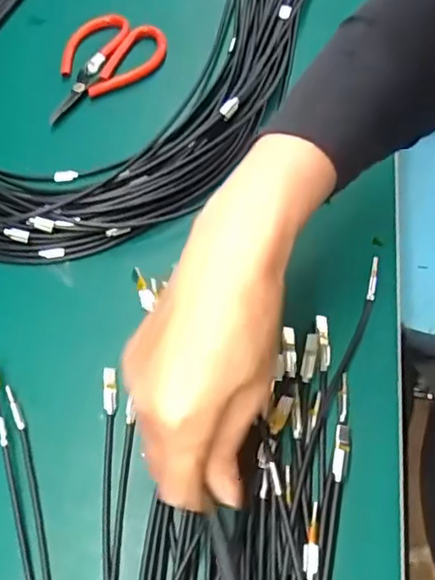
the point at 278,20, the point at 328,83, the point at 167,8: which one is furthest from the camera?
the point at 167,8

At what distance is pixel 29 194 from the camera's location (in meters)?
0.406

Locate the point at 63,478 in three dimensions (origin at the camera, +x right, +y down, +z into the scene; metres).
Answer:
(-0.092, 0.112, 0.322)

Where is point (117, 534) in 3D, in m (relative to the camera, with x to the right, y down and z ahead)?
(-0.056, 0.137, 0.307)

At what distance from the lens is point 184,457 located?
232 mm

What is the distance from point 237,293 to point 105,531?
0.534 feet

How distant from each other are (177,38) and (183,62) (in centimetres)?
2.7

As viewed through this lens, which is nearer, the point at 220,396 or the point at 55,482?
the point at 220,396

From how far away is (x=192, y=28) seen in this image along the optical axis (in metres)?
0.609

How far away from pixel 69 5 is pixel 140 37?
0.119 metres

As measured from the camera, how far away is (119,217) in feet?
1.286

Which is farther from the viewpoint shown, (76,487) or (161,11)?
(161,11)

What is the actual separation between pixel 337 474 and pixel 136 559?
118mm

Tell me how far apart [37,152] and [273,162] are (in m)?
0.280

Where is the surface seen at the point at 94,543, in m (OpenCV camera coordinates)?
(-0.068, 0.140, 0.300)

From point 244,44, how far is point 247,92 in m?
0.063

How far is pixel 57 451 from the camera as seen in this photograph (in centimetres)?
33.1

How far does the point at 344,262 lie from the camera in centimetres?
40.6

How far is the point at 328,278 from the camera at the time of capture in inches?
16.20

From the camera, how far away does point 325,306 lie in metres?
0.410

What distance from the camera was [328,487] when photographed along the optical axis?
31.0 centimetres

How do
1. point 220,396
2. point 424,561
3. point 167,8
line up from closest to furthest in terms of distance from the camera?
point 220,396, point 424,561, point 167,8

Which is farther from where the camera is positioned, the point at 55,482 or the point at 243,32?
the point at 243,32
